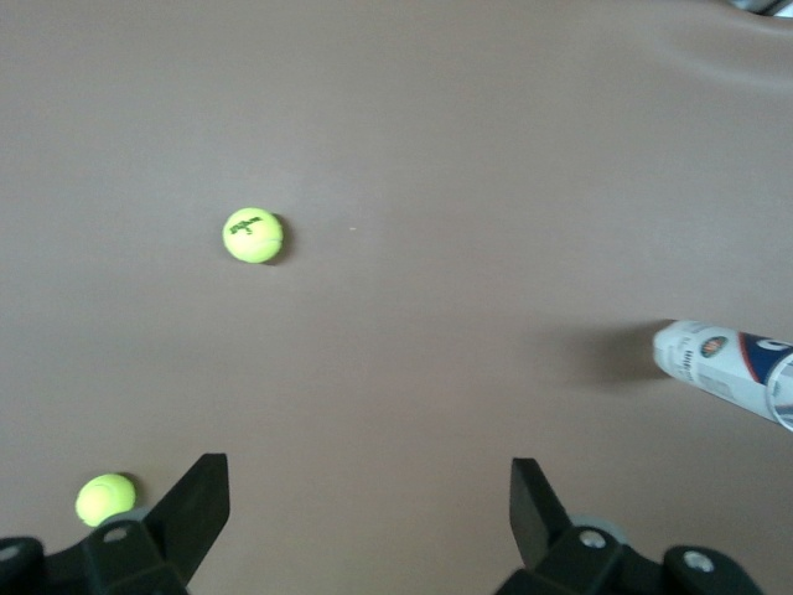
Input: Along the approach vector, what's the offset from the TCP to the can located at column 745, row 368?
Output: 26.7 cm
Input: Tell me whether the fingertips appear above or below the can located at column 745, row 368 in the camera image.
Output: below
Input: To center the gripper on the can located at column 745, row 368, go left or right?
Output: right
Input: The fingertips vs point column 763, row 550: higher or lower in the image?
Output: higher
